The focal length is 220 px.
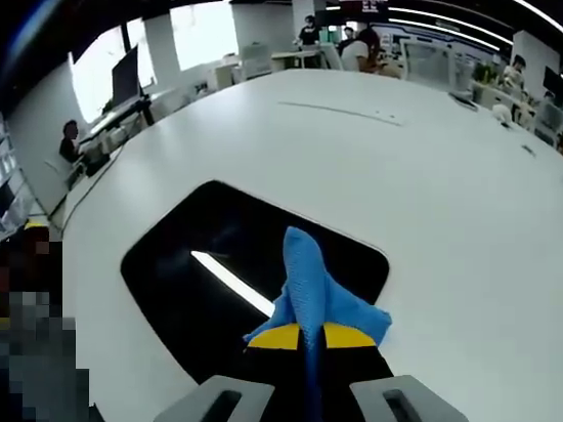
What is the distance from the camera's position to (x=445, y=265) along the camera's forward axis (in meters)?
0.137

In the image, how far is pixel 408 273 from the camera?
14.0 centimetres

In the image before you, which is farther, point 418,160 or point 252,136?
point 252,136

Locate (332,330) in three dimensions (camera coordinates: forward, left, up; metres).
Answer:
(0.090, -0.024, -0.057)

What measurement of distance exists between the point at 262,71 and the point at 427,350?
3.949m

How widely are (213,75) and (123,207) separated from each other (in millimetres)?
4574

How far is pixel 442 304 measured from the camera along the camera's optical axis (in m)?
0.115

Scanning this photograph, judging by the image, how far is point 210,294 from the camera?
151mm

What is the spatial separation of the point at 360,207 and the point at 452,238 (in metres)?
0.097

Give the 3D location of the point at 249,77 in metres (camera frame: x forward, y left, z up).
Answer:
(3.089, 0.577, 2.228)

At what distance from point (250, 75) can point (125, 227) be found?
11.999 ft

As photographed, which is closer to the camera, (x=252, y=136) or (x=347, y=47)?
(x=252, y=136)

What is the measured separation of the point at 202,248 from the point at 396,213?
184 mm

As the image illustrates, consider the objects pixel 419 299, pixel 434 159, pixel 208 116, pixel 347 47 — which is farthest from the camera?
pixel 347 47

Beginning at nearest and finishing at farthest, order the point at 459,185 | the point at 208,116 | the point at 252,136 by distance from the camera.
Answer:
the point at 459,185 < the point at 252,136 < the point at 208,116

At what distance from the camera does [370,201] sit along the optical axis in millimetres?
202

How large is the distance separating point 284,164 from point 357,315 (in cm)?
20.6

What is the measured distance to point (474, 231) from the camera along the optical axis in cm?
15.2

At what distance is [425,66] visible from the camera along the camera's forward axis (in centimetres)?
106.1

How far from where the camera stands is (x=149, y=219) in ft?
0.786

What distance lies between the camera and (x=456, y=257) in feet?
0.457

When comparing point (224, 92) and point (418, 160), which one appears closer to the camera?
point (418, 160)

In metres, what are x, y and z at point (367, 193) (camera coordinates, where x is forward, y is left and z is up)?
(0.212, -0.089, 0.020)
